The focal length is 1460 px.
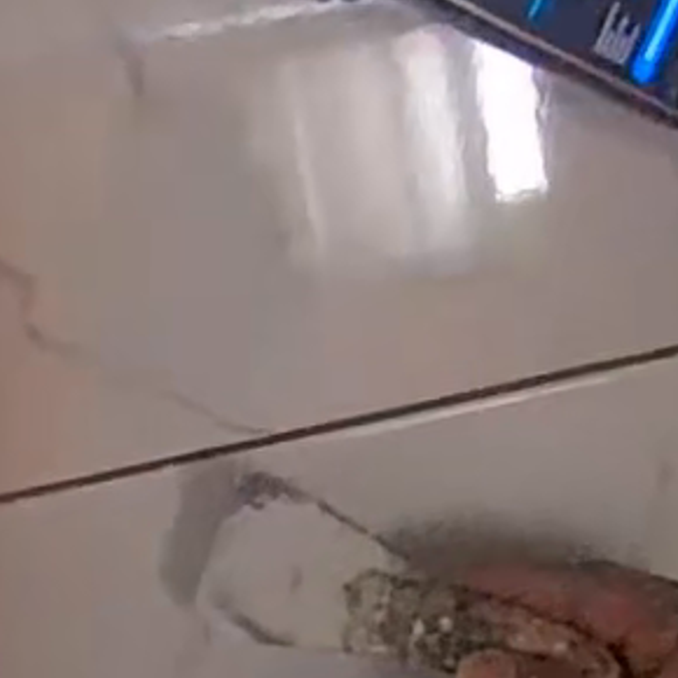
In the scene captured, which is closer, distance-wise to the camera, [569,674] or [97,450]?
[569,674]

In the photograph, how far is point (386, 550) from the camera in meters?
0.47

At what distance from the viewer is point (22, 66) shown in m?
0.49

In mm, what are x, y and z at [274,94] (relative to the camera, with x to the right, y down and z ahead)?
(-22, -83, 494)

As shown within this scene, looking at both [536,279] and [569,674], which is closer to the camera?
[569,674]

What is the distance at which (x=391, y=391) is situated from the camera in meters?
0.52

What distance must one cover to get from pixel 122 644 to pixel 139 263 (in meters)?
0.13

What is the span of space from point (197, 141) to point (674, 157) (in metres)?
0.17

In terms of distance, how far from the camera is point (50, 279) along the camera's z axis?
0.50m

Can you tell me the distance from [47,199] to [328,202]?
0.312 feet

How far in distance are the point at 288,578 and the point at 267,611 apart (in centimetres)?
1.3

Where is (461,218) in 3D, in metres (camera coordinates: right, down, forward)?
(0.043, -0.042, 0.509)

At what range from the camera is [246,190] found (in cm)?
50.0

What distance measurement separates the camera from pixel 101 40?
0.49 meters

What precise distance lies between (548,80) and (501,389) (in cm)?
11.0

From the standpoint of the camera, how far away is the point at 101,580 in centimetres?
51.4

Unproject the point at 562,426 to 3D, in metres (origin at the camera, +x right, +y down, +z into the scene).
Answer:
(0.080, 0.031, 0.528)

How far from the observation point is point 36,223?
0.49 m

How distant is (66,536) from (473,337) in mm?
156

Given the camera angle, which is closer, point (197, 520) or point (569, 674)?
point (569, 674)

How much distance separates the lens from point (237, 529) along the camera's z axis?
0.48 meters
